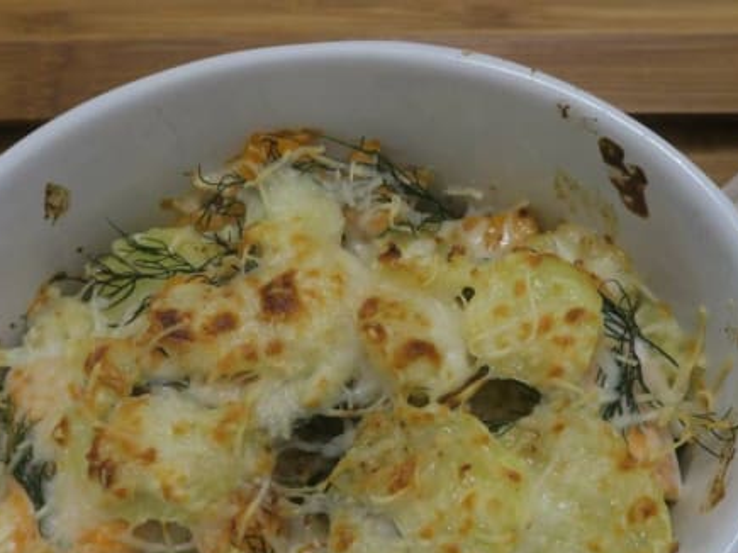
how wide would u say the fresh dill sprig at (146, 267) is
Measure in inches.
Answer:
The width of the fresh dill sprig at (146, 267) is 0.6 inches.
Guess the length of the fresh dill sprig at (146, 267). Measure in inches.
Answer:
From one end to the other, the fresh dill sprig at (146, 267) is roughly 1.5 inches.
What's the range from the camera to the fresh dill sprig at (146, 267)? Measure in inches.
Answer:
The distance from the camera to the fresh dill sprig at (146, 267) is 13.7 inches.
